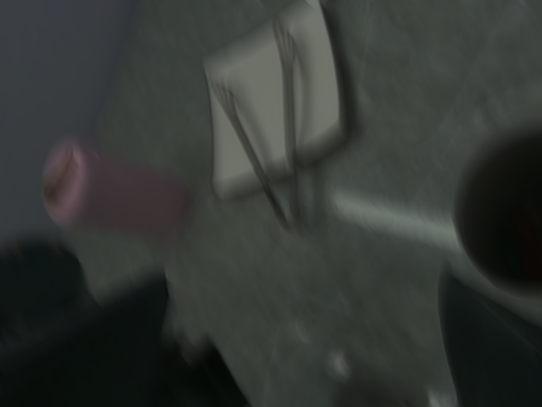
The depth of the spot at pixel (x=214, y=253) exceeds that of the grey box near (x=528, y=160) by 35 cm.
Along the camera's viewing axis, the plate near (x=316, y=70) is 61 cm out.
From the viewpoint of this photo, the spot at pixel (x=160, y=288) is 15 cm away.
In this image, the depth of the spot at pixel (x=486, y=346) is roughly 10 cm.
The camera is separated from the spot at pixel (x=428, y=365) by 44 cm.
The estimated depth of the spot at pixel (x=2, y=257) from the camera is 31 cm.
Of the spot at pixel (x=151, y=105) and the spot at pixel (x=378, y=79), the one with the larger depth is the spot at pixel (x=151, y=105).
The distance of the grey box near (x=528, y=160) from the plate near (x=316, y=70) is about 34 cm.
